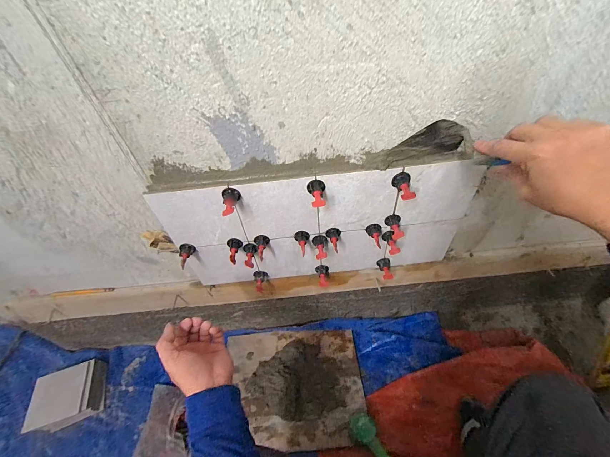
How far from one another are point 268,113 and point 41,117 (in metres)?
0.316

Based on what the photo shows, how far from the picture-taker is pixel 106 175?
45.6cm

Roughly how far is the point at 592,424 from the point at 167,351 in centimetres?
61.9

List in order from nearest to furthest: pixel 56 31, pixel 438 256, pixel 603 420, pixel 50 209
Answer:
pixel 56 31
pixel 603 420
pixel 50 209
pixel 438 256

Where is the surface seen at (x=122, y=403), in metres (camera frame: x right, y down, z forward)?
(-0.589, 0.563, 0.880)

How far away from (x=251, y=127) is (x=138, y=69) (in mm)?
154

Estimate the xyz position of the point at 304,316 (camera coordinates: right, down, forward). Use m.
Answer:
(-0.001, 0.294, 0.916)

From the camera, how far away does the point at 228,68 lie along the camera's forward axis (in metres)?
0.352

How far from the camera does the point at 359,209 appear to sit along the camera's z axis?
534mm

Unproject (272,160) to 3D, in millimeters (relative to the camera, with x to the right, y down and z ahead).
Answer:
(-55, -114, 456)

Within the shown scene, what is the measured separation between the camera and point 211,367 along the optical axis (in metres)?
0.406

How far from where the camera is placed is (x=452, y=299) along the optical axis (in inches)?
37.93

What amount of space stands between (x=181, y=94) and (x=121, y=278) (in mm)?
524

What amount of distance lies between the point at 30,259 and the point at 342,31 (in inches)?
31.31

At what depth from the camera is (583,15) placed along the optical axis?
337 mm

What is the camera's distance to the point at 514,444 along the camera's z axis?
0.416 m

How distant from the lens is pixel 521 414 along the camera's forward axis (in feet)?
1.406

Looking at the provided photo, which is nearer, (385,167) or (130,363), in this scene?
(385,167)

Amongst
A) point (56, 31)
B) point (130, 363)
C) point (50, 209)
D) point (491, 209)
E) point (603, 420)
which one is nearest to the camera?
point (56, 31)

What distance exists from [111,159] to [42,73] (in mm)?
128

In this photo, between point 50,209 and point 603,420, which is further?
point 50,209

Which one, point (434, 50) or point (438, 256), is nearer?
point (434, 50)

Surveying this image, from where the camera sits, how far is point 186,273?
2.263ft
